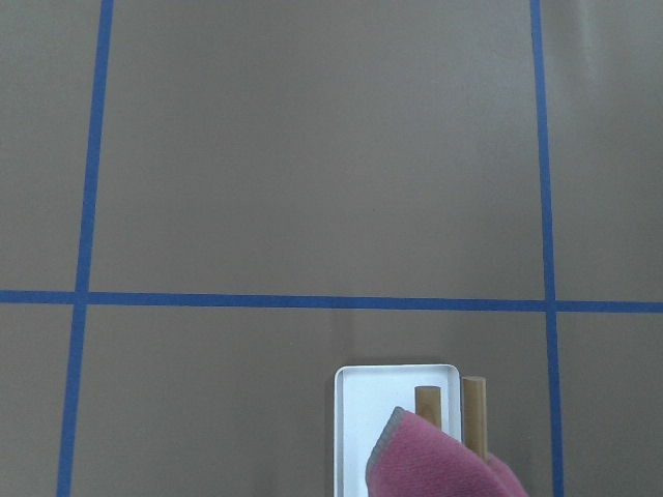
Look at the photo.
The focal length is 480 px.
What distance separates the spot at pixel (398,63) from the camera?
44.8 centimetres
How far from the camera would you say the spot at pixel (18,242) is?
38.1 centimetres
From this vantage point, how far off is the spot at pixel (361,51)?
44.5 centimetres
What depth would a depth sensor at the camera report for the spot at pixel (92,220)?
39.2 centimetres
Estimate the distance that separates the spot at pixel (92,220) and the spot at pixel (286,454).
24.6 centimetres
